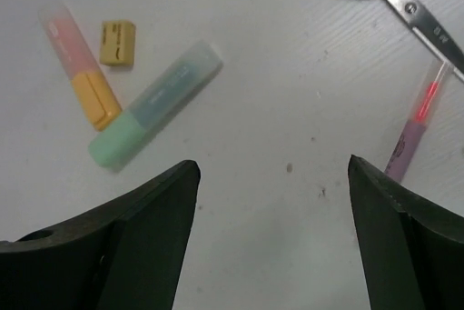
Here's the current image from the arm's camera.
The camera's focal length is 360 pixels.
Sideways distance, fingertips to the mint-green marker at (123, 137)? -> It's 11 centimetres left.
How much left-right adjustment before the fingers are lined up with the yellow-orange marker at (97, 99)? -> Approximately 13 centimetres left.
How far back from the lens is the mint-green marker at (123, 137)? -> Its depth is about 25 centimetres.
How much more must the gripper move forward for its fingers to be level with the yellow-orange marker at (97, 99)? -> Something like 10 centimetres.
